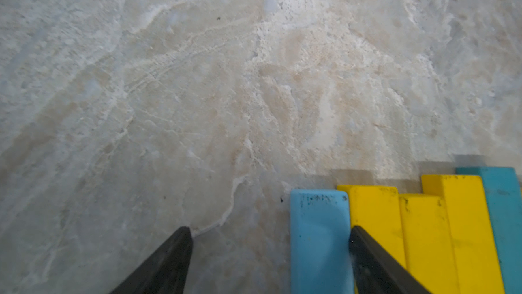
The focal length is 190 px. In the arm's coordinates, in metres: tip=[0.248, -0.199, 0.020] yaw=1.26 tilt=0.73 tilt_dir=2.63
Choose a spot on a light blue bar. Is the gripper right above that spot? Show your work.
Light blue bar: pixel (319, 241)
Spot straight below the gripper: (267, 227)
Offset right in the picture ≈ 0.026 m
Offset up in the picture ≈ -0.004 m
Picture right, in the arm's axes = (cos(yaw), sin(yaw)) = (cos(1.26), sin(1.26)) = (0.306, 0.952)
Picture up, in the arm's axes = (-sin(yaw), cos(yaw)) = (-0.952, 0.306)
Move = offset right · picture right + offset up · picture up = 0.026 · (0.306, 0.952) + (-0.004) · (-0.952, 0.306) = (0.012, 0.024) m
Target = tip + move = (0.248, -0.199) + (0.012, 0.024) = (0.260, -0.175) m
Distance to move = √(0.012² + 0.024²) = 0.027 m
Lined up (within 0.02 m)? 0.027 ≥ 0.02, so no
